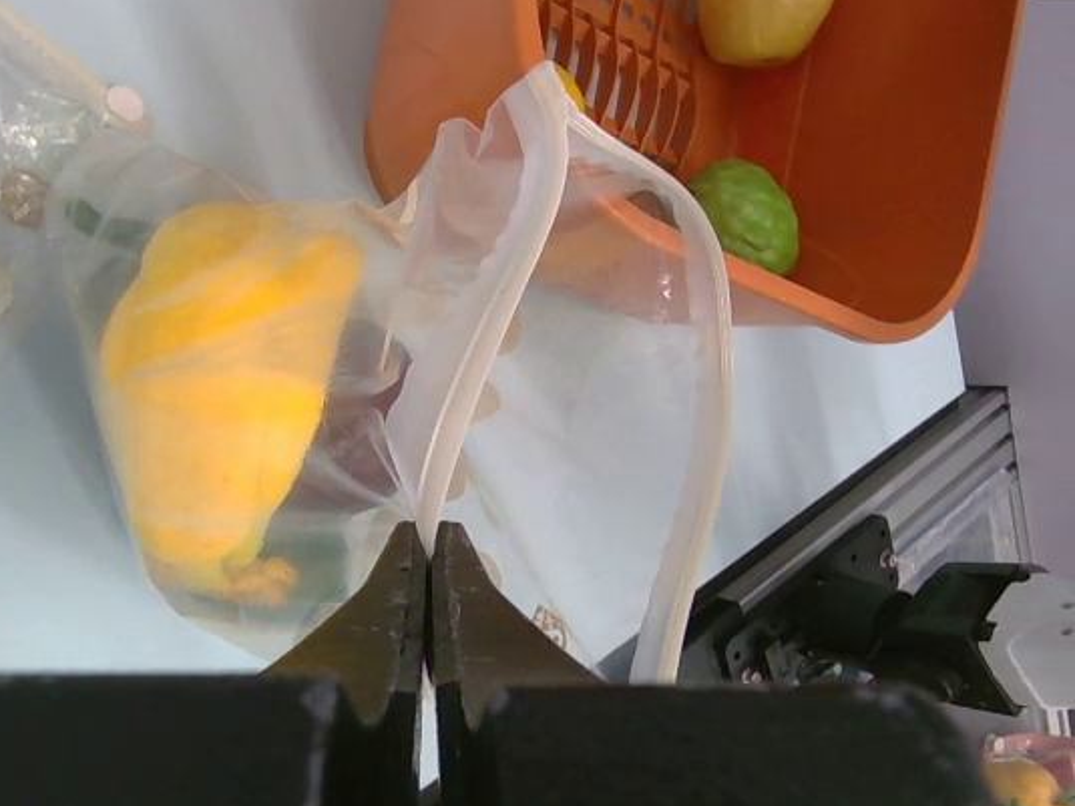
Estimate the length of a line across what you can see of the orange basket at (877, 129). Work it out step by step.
Real span ≈ 29.2 cm
Opposite edges: (377, 79), (992, 166)
Apparent span = √((992 - 377)² + (166 - 79)²) = 621 px
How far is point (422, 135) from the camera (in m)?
0.321
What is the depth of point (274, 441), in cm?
23.5
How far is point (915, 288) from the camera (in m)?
0.368
